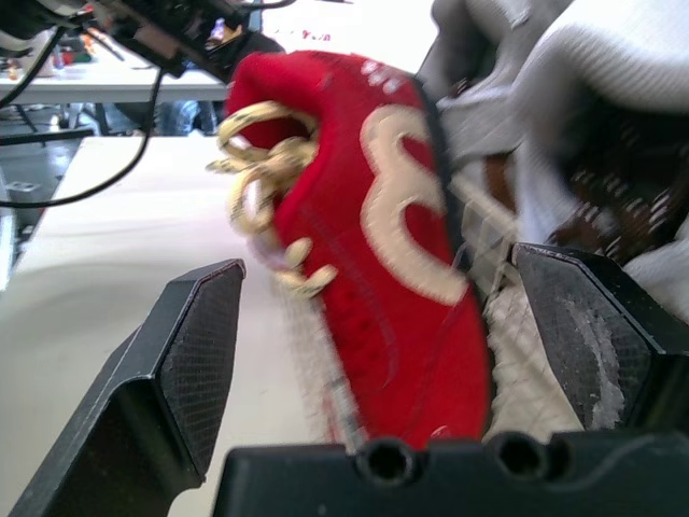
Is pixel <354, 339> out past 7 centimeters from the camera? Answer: yes
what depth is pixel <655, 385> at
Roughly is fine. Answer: 6 centimeters
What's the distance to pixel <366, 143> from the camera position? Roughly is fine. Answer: 12 centimeters
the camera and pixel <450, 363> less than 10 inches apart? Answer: yes
